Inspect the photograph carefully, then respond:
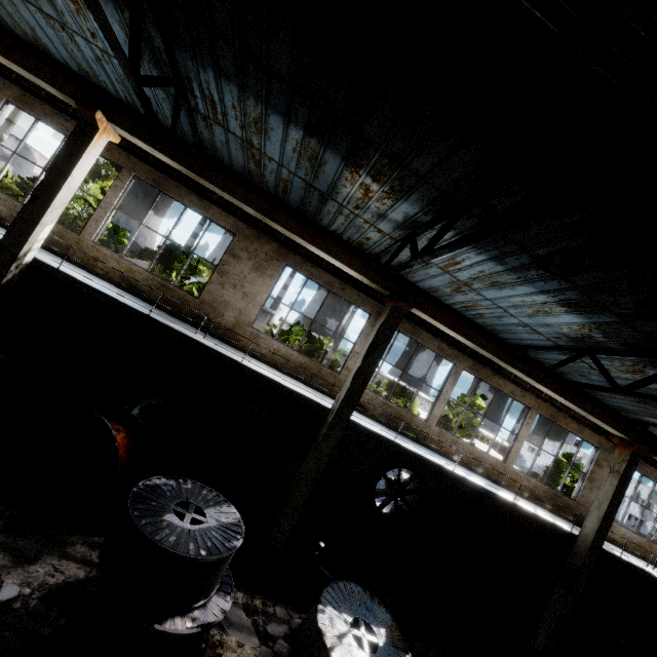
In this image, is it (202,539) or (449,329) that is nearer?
(202,539)

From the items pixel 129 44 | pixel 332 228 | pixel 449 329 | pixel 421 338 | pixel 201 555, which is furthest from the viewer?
pixel 421 338

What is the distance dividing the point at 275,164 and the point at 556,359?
12.5 m

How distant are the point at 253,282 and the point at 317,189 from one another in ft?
12.9

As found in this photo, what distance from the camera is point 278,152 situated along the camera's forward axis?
8.91 meters

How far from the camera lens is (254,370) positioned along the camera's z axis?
925 centimetres

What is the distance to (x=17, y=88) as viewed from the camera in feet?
33.3

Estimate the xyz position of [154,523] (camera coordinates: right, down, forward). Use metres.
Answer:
(-2.71, 3.03, 5.12)

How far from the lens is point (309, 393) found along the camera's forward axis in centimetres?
1044

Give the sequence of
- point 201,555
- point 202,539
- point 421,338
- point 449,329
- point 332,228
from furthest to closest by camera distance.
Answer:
1. point 421,338
2. point 332,228
3. point 449,329
4. point 202,539
5. point 201,555

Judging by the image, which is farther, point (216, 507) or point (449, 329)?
point (449, 329)

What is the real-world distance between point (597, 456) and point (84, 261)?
71.7ft

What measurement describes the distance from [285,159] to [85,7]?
522 cm

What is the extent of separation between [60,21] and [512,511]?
2202 centimetres

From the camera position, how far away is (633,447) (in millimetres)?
11258

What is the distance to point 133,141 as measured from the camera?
8.34 metres

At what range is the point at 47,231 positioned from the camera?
8.05 meters

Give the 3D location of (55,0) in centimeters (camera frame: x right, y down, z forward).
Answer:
(-632, -761, 762)

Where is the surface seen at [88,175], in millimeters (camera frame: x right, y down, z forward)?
(-18869, -12081, 25859)

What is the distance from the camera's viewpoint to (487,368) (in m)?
13.5

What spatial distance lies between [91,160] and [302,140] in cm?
529

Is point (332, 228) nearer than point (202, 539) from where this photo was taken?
No

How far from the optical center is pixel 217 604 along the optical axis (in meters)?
5.41
